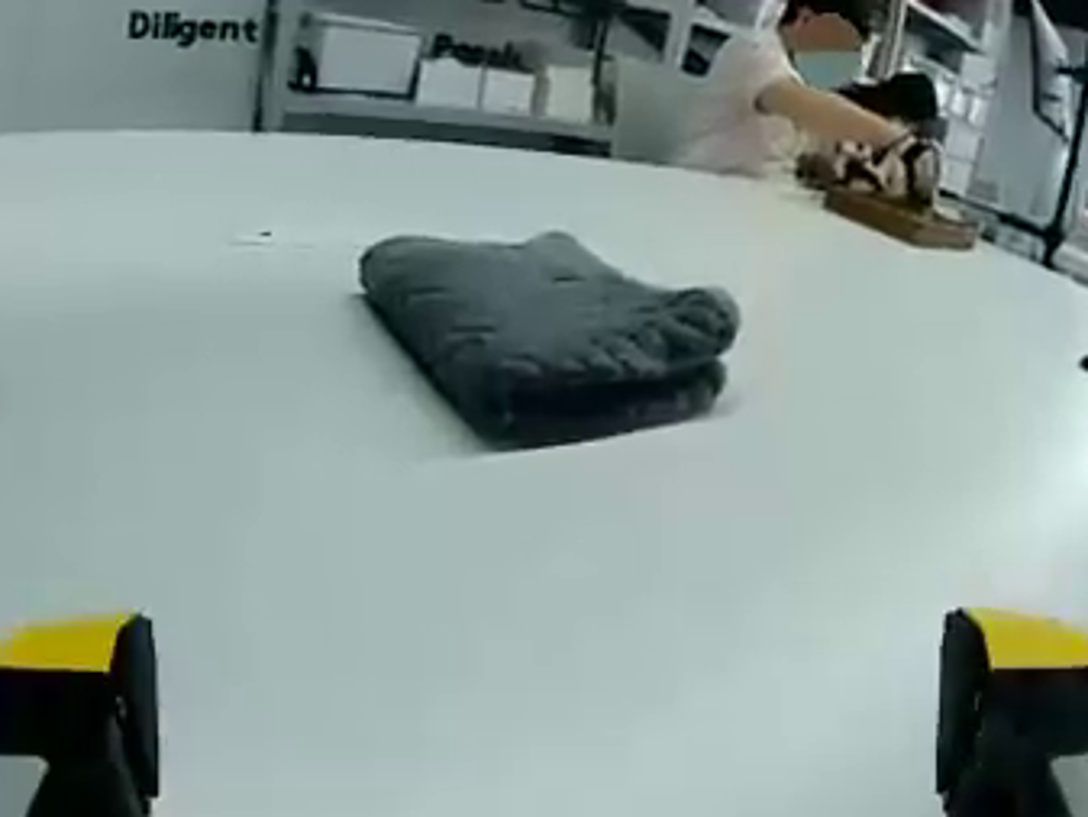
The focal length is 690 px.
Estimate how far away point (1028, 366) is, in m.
0.617
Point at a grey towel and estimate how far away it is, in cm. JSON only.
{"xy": [547, 347], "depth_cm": 33.5}
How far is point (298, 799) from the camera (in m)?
0.140
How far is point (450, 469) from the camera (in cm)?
29.9
